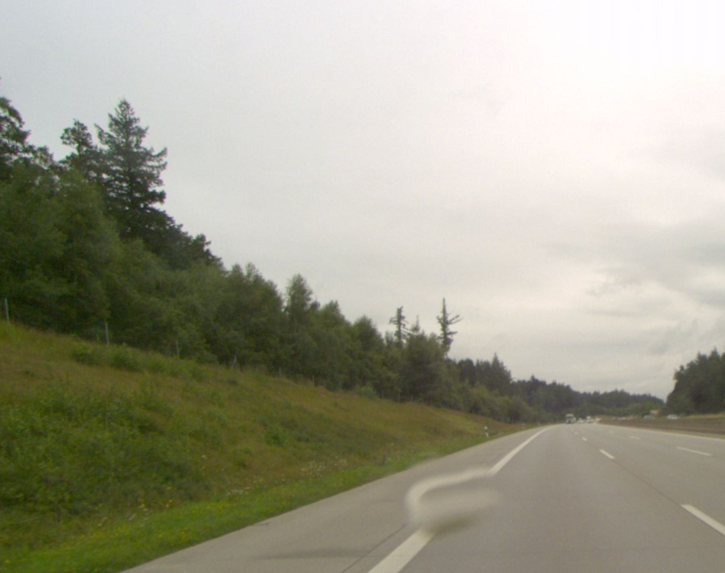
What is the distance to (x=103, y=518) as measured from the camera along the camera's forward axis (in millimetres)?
13055

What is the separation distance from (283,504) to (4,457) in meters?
6.37

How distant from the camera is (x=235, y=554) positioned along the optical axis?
336 inches

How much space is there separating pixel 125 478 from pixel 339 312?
66.1 m

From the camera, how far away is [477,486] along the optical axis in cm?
1452

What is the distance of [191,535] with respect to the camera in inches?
378

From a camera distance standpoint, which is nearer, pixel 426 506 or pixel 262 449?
pixel 426 506

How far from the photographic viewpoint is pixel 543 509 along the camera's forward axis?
33.4 feet

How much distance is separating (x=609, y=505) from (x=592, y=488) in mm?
2594

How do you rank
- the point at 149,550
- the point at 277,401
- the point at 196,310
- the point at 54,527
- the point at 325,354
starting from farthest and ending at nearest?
the point at 325,354 > the point at 196,310 > the point at 277,401 > the point at 54,527 > the point at 149,550

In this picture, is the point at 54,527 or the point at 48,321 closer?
the point at 54,527

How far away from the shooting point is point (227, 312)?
60959 mm

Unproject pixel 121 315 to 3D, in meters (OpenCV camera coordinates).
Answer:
(-14.06, 2.29, 45.84)

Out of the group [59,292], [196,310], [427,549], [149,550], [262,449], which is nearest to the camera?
[427,549]

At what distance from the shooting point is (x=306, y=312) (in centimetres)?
6621

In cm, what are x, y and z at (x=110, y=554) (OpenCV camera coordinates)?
(-302, 339, 859)

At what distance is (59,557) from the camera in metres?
9.48

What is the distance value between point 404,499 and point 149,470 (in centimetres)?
691

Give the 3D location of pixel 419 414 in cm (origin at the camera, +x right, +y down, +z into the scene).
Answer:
(586, 1250, 6323)

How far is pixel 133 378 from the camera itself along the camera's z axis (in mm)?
29262

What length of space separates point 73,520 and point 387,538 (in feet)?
22.2

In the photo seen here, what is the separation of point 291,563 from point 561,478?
9.66 meters

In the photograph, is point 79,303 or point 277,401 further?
point 79,303
